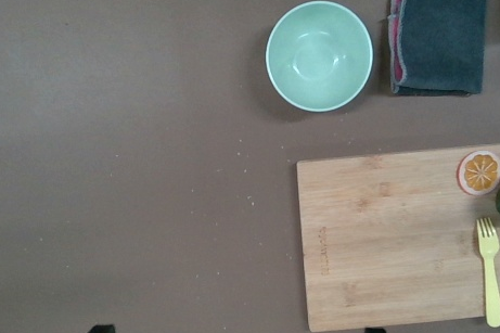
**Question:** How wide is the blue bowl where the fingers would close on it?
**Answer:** 120 millimeters

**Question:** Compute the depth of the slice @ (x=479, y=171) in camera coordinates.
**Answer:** 534 millimeters

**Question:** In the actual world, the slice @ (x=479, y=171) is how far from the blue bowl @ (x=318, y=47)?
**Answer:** 259 millimeters

